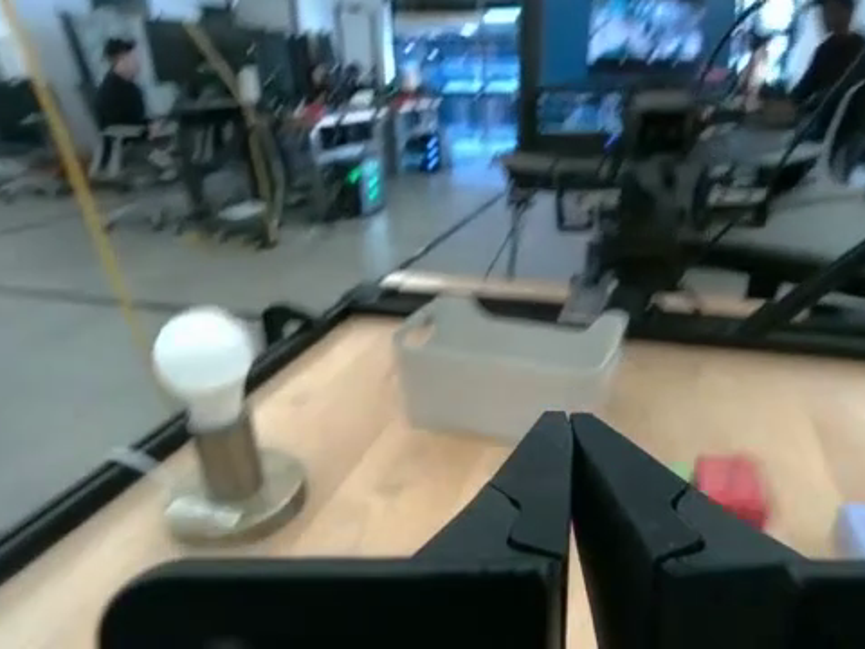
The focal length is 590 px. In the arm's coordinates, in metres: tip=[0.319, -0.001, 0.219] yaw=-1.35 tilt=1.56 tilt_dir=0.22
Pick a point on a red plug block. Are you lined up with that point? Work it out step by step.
Red plug block: at (728, 476)
Spot straight below the gripper: below the picture
Offset right in the picture ≈ 0.152 m
Offset up in the picture ≈ 0.261 m
Picture right, in the arm's axes = (cos(yaw), sin(yaw)) = (cos(-1.35), sin(-1.35)) = (0.219, -0.976)
Picture up, in the arm's axes = (-sin(yaw), cos(yaw)) = (0.976, 0.219)
Move = offset right * picture right + offset up * picture up = 0.152 * (0.219, -0.976) + 0.261 * (0.976, 0.219) = (0.288, -0.091) m
New position = tip + move = (0.319, -0.001) + (0.288, -0.091) = (0.607, -0.092) m
Distance to move = sqrt(0.288^2 + (-0.091)^2) = 0.302 m
Lined up (within 0.02 m)? 0.302 >= 0.02, so no
